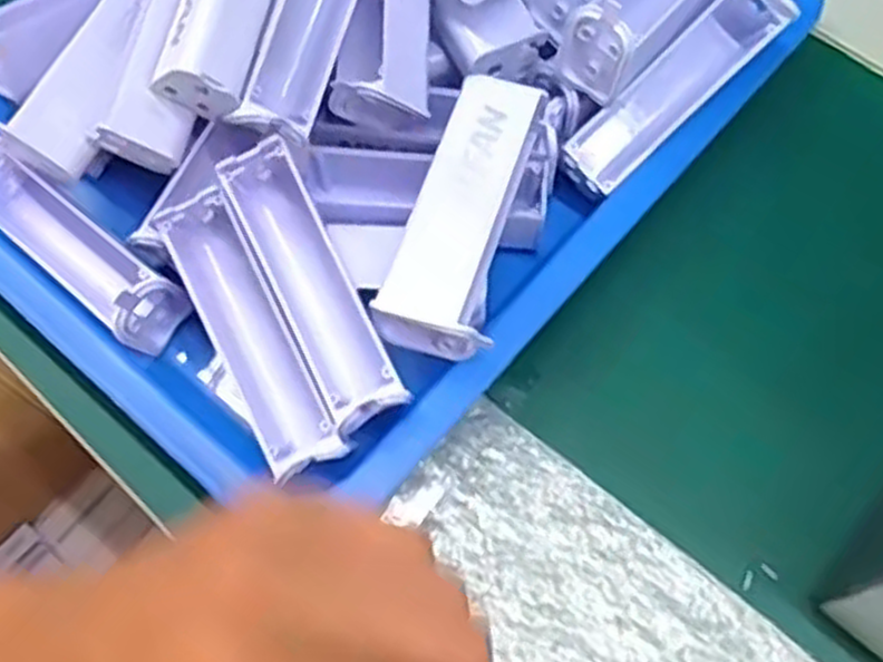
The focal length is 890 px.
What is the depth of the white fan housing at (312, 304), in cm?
32.8
